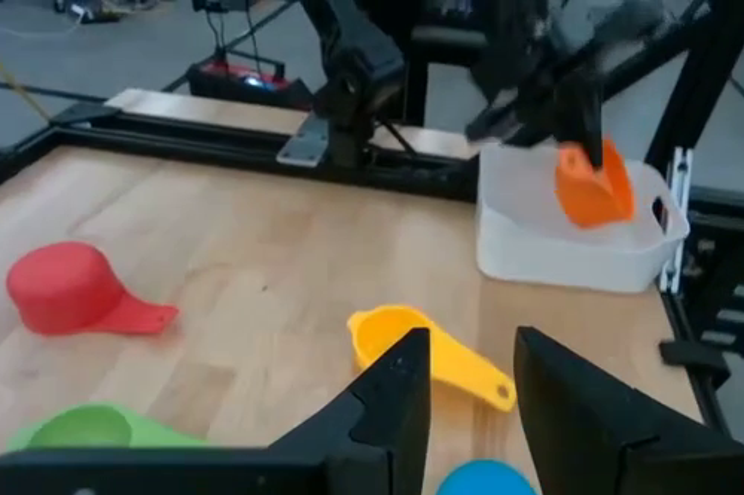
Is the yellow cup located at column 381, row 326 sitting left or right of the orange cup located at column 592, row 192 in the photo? Left.
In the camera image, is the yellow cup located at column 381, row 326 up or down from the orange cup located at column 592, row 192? Down.
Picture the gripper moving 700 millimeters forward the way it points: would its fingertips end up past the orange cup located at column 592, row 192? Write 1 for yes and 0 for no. 1
